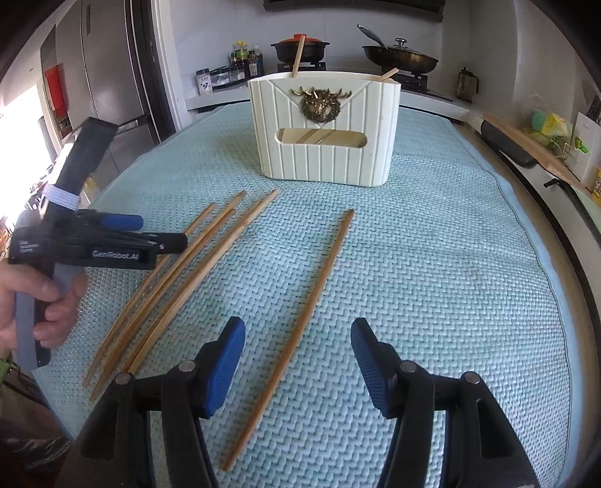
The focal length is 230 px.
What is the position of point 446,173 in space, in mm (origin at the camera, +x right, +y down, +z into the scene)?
(225, -131, 277)

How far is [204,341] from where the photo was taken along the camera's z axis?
14.2cm

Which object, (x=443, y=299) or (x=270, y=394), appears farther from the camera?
(x=443, y=299)

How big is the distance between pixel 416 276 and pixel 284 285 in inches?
4.17

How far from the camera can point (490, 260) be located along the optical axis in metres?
0.170

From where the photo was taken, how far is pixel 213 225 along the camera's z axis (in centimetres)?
21.7

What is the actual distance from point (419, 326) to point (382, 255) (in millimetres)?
69

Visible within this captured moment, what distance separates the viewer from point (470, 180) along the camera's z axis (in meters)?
0.268

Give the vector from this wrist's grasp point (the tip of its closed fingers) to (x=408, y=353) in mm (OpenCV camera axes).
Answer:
(72, 25, 1)

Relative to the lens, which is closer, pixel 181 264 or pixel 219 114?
pixel 181 264

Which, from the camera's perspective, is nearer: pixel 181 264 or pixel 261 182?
pixel 181 264

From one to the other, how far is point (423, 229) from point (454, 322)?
10.2 cm

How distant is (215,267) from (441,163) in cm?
35.5

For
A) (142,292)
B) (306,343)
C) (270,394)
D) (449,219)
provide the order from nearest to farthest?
1. (270,394)
2. (306,343)
3. (142,292)
4. (449,219)

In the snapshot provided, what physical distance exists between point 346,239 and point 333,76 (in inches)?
9.65

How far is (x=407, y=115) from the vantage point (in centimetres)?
49.2

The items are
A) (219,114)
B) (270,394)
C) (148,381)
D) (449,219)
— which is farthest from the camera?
(219,114)

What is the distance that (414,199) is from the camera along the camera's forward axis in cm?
23.4

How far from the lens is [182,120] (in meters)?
0.707

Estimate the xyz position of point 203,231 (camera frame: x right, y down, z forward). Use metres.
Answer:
(-0.091, -0.028, 0.212)

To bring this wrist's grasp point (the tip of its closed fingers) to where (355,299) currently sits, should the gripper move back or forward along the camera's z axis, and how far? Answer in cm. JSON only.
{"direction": "forward", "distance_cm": 3.2}

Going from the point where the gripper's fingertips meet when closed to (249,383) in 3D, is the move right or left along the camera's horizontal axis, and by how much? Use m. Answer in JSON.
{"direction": "left", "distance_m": 0.030}

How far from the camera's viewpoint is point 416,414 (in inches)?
1.98

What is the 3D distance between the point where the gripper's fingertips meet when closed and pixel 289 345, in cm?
2.0

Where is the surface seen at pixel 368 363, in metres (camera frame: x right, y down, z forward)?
(0.030, 0.044, 0.087)

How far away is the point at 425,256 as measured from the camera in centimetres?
18.2

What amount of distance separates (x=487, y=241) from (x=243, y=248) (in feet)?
0.832
